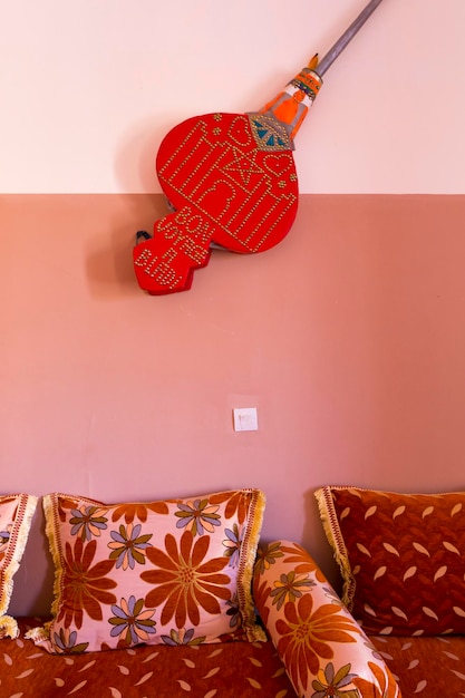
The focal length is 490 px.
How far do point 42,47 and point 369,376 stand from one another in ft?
5.47

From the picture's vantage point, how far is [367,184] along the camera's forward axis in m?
1.78

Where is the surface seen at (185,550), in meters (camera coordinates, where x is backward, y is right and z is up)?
(-1.55, -0.15, -0.64)

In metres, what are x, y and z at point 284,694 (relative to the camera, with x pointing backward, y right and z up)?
(-1.26, 0.14, -0.90)

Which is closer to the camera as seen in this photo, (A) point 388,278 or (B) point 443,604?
(B) point 443,604

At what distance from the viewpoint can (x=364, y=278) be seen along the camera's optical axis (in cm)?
178

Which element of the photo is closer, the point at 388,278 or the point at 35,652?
the point at 35,652

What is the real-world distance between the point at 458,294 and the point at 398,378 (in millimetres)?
379

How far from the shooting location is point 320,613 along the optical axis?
4.18 feet

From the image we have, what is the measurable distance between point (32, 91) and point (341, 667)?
2.02 meters

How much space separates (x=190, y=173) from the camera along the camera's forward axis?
65.9 inches

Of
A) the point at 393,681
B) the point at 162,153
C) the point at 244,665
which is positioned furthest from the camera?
the point at 162,153

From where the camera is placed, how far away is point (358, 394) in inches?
69.7

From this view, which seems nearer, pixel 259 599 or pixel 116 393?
pixel 259 599

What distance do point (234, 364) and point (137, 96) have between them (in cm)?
103

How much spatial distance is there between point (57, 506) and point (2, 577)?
0.84ft

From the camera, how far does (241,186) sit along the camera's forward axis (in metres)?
1.69

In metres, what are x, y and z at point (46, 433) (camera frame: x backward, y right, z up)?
(-1.73, -0.66, -0.30)

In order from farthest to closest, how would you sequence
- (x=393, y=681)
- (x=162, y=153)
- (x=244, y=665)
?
(x=162, y=153)
(x=244, y=665)
(x=393, y=681)

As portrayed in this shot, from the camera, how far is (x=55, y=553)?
1.63 metres

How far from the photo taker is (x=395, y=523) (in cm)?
159

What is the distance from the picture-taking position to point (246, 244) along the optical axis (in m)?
1.67

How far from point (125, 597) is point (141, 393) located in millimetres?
657
